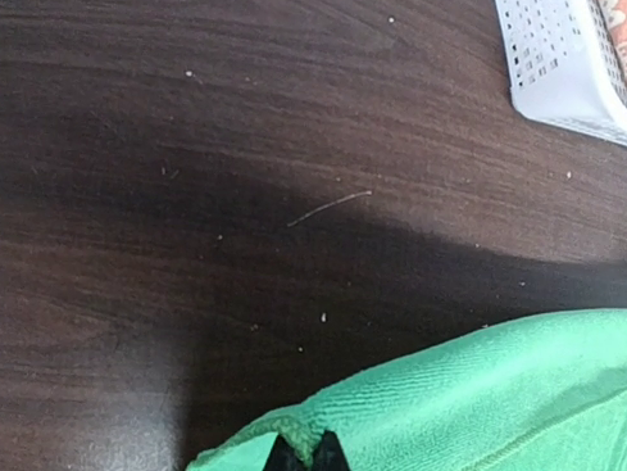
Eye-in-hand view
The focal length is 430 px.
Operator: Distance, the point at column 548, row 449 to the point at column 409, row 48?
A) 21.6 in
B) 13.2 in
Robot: B
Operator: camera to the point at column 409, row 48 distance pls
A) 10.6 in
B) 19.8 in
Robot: A
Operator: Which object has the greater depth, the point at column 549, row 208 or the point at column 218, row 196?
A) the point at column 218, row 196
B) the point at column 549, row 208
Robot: B
